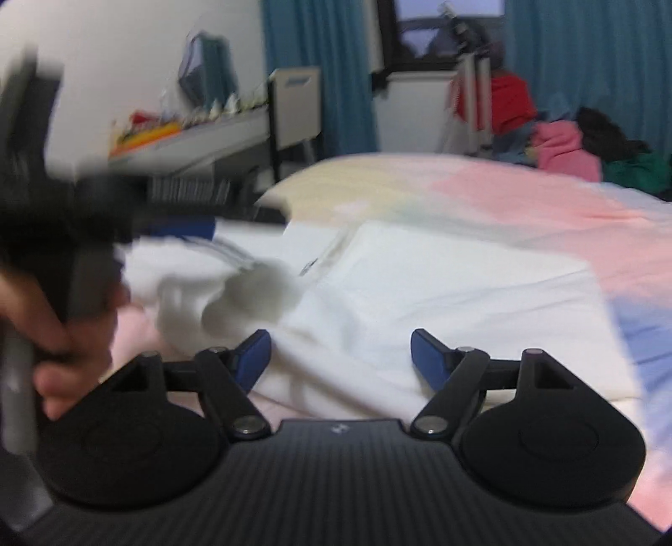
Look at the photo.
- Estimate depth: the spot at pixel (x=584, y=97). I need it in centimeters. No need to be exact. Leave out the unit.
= 105
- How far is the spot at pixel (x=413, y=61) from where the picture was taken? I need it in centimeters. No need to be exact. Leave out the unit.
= 155
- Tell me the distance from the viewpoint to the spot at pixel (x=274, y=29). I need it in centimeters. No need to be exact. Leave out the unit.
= 156
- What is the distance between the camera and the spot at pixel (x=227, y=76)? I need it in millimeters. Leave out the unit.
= 1540
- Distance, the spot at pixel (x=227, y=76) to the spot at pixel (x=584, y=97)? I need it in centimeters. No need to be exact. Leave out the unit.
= 203
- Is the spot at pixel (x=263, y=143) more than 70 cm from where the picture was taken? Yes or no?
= Yes.
